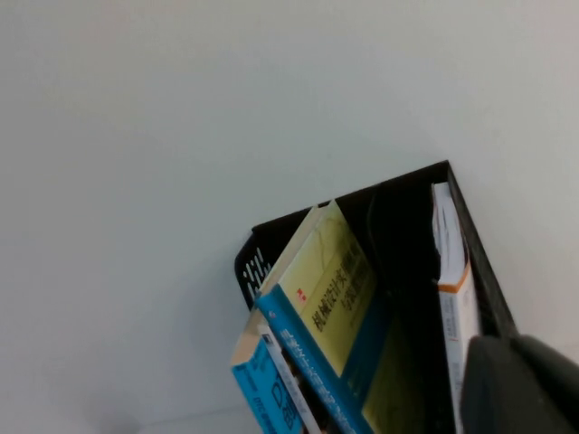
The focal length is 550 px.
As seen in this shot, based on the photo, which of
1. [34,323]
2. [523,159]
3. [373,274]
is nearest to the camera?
[523,159]

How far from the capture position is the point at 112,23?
1.960 ft

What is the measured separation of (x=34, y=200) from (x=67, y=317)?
198mm

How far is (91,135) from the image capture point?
674 millimetres

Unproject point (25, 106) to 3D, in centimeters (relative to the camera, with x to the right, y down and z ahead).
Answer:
(-32.1, -15.1, 67.7)

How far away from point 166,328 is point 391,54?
495mm

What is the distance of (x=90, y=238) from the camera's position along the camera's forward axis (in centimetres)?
75.2

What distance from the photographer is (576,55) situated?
505mm

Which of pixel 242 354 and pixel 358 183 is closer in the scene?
pixel 242 354

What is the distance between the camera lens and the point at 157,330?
2.653ft

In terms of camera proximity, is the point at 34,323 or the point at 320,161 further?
the point at 34,323

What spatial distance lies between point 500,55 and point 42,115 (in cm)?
52.4

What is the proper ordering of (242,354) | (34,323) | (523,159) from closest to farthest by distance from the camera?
(242,354) → (523,159) → (34,323)

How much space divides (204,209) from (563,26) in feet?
1.406

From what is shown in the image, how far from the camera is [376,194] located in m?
0.594

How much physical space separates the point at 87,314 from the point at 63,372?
0.493ft

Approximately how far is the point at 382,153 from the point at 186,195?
0.246m

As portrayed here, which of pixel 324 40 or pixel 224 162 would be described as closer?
pixel 324 40

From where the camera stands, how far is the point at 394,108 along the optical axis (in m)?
0.568

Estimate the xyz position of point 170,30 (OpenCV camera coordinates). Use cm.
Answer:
(-12.4, -21.1, 58.6)

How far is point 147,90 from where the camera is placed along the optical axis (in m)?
0.627

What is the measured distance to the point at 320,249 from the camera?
1.865 ft

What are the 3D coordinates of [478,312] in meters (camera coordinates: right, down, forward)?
(0.154, 0.067, 0.447)
